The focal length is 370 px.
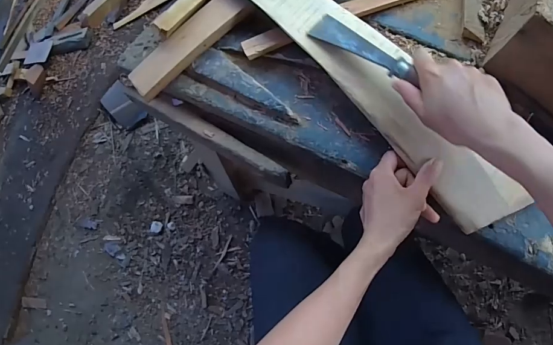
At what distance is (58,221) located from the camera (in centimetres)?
118.7

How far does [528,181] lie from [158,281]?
1111 mm

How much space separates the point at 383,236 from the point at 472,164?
0.140 metres

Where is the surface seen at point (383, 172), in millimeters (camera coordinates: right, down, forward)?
(121, -1, 407)

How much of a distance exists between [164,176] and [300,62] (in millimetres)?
831

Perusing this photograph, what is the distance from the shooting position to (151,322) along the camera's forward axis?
3.596 ft

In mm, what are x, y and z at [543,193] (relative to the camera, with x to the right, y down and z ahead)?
(216, 13, 244)

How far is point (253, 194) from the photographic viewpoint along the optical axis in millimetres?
1087

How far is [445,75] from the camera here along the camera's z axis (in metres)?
0.317

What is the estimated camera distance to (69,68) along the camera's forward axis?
1335 mm

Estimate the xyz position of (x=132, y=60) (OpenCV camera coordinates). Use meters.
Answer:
(-0.236, -0.187, 0.558)

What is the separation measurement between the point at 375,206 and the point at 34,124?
1.468 metres

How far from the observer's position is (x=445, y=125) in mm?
317

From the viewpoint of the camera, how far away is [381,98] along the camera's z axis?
0.418 meters

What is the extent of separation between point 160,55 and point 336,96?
261 millimetres

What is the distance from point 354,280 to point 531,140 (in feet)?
0.692

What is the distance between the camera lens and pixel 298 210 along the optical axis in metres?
1.071

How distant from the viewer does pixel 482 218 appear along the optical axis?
384 millimetres
